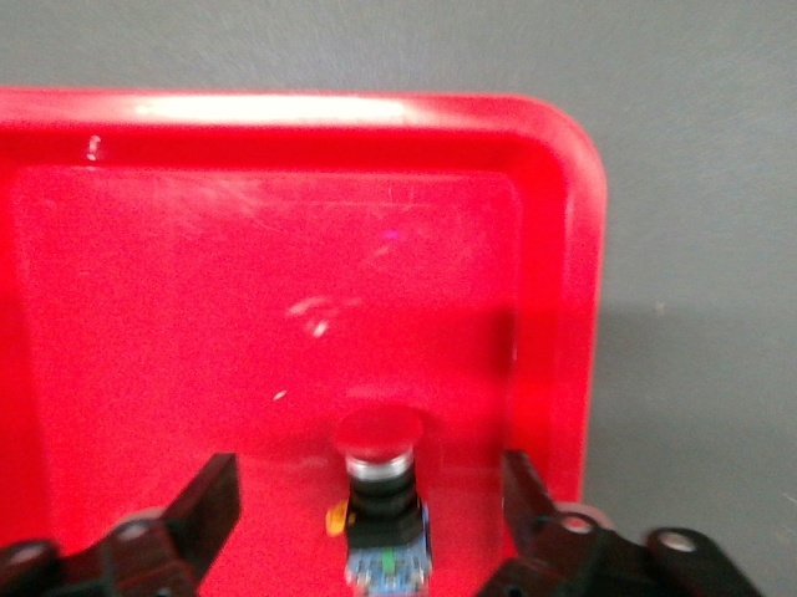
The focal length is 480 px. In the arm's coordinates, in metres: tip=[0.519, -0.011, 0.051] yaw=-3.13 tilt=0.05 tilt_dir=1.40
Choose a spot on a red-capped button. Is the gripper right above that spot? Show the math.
Red-capped button: pixel (380, 498)
Spot straight below the gripper: (379, 436)
Error right in the picture ≈ 0.001 m
Error up in the picture ≈ -0.022 m
Picture right, in the arm's axes = (cos(yaw), sin(yaw)) = (cos(-3.13), sin(-3.13)) = (-1.000, -0.012)
Picture up, in the arm's axes = (-sin(yaw), cos(yaw)) = (0.012, -1.000)
Move = error right · picture right + error up · picture up = 0.001 · (-1.000, -0.012) + (-0.022) · (0.012, -1.000) = (-0.001, 0.022) m
Target = tip + move = (0.519, -0.011) + (-0.001, 0.022) = (0.518, 0.011) m
Distance to move = √((-0.001)² + 0.022²) = 0.022 m
Lined up (within 0.02 m)? 0.022 ≥ 0.02, so no
